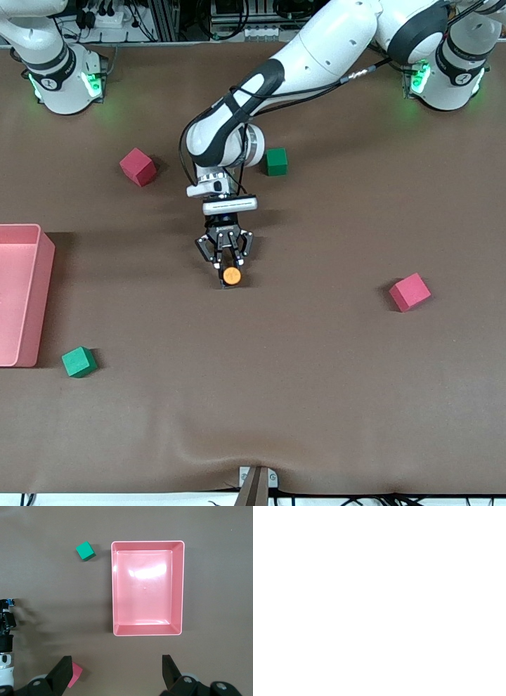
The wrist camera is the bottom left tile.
Question: Aligning with the pink bin @ column 114, row 585. Lateral correction? Vertical correction?
A: 3.1cm left / 7.3cm down
B: 3.1cm left / 7.3cm up
C: 3.1cm right / 7.3cm up
D: 3.1cm right / 7.3cm down
Answer: B

Question: Along the gripper's forward direction, how far do the fingertips have left to the pink bin @ column 114, row 585?
A: 9.1cm
B: 19.2cm
C: 40.3cm
D: 4.4cm
Answer: C

